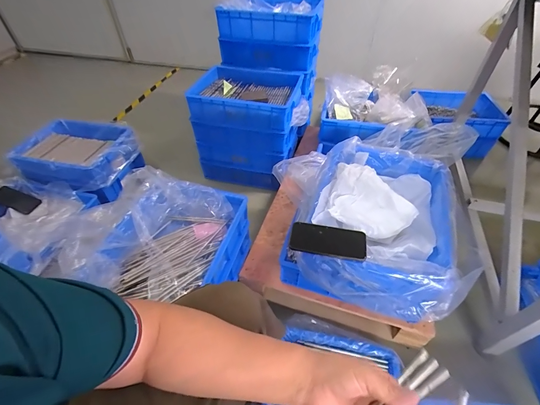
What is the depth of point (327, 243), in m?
0.606
